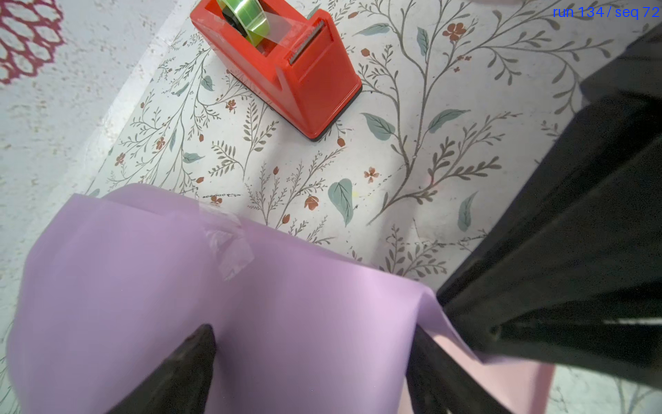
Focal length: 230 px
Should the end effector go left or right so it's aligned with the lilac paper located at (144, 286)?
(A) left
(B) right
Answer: (A)
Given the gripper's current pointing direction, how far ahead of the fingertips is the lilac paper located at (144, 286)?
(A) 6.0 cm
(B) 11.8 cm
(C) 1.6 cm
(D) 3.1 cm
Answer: (C)
